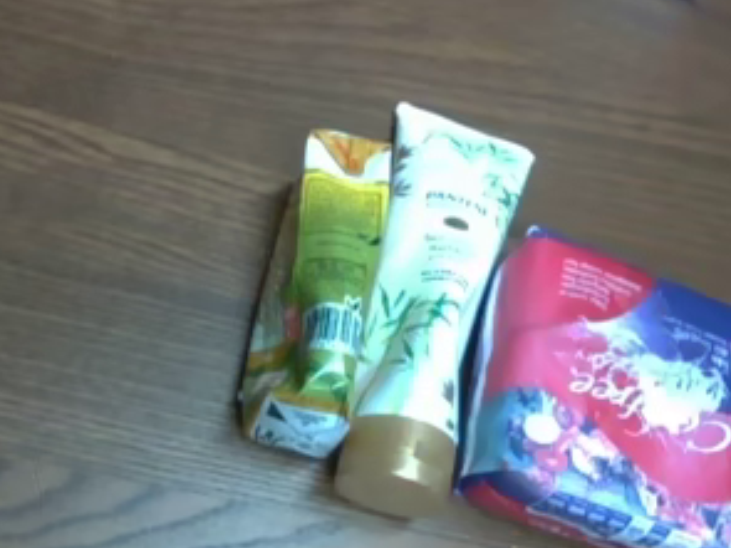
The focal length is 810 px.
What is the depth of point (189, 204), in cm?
38.0
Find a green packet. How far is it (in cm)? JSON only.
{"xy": [308, 333], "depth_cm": 31.2}
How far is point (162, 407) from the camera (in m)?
0.35
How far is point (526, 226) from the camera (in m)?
0.43
